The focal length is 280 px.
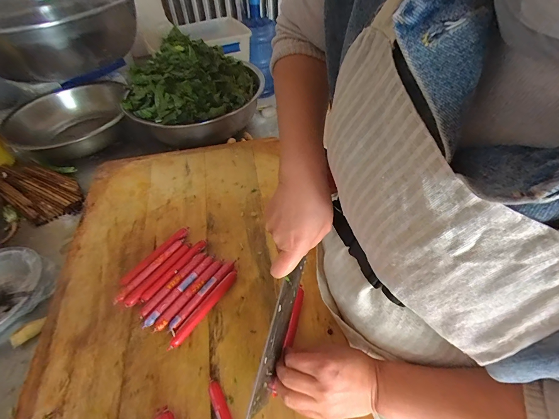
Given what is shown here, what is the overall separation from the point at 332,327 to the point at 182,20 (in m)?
1.501

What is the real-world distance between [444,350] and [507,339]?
0.168 m

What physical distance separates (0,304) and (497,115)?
2.498ft

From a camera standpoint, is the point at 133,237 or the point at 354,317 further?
the point at 133,237

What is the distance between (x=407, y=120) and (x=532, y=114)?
0.056m

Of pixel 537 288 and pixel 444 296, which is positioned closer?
pixel 537 288

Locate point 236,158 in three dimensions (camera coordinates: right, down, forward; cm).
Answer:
(-10.2, -12.2, 67.5)

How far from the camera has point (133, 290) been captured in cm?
45.4

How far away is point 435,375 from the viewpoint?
298 mm

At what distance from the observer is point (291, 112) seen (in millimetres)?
368

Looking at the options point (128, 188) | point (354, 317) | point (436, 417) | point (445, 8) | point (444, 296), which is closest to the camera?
point (445, 8)

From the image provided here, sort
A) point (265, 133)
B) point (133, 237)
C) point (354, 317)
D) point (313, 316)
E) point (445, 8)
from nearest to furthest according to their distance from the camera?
point (445, 8), point (354, 317), point (313, 316), point (133, 237), point (265, 133)

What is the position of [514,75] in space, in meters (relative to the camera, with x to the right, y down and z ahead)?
(0.114, -0.065, 0.137)

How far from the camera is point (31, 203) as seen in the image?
2.188ft

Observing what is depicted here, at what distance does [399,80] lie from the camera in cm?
17.4

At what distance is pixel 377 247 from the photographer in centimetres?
21.4

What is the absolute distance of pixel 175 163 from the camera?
2.202 ft

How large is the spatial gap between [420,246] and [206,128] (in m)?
0.639

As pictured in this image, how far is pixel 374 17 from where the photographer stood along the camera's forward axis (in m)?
0.191

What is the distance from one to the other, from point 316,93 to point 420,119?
229 millimetres

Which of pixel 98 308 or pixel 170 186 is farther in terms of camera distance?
pixel 170 186

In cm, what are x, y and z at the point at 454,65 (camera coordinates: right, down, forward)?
(8.3, -6.8, 13.4)

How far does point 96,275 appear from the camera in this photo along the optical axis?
48.5 centimetres
